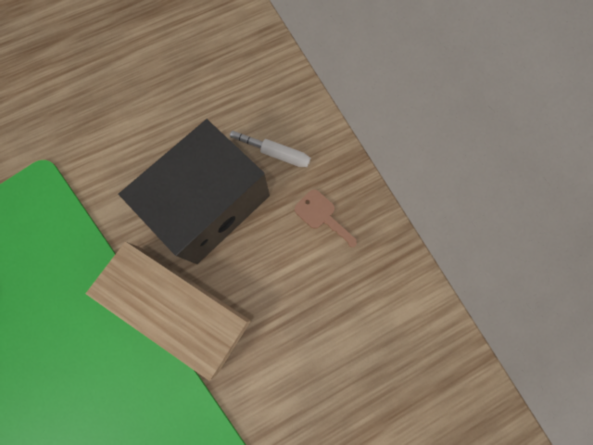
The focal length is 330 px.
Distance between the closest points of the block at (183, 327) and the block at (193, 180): 12 millimeters
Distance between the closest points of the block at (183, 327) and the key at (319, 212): 85 millimeters
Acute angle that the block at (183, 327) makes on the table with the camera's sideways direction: 32°
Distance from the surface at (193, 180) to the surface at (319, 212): 99 millimeters
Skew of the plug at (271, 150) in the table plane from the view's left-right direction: 22°
